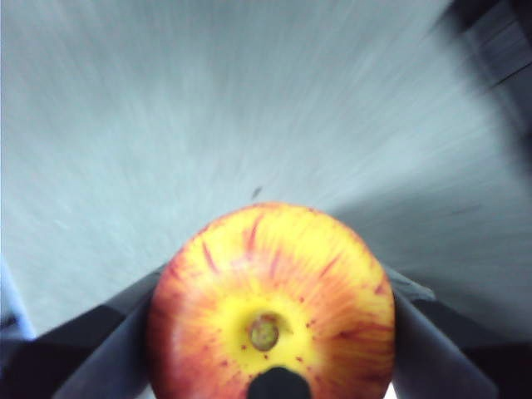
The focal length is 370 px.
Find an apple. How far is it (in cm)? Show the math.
Location: (269, 302)
Opposite edges: (153, 300), (393, 300)
Size in pixels = 393 − 153 = 240 px
Physical size ≈ 5.8 cm
Depth = focal length × physical size ÷ size in pixels = 370 × 5.8 ÷ 240 = 8.9 cm
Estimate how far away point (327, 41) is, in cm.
22.4
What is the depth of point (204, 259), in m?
0.089
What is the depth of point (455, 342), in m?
0.082
